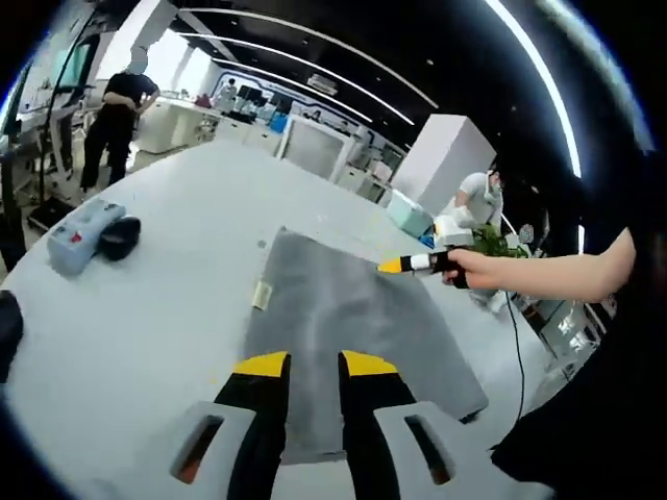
Prompt: Is the spot at column 331, row 118 further back in the scene than the spot at column 369, row 160? (yes/no)
Response: yes

Prompt: Along the camera's depth axis, how much farther is the spot at column 364, row 135 than the spot at column 227, row 306?
Response: The distance from the camera to the spot at column 364, row 135 exceeds that to the spot at column 227, row 306 by 19.2 ft.

Prompt: Is the spot at column 290, row 288 in front of the spot at column 179, row 118, as seen from the camera? (yes/no)
Response: yes

Prompt: the depth at the spot at column 491, row 329?
Response: The camera's distance to the spot at column 491, row 329 comes out to 1.7 ft.

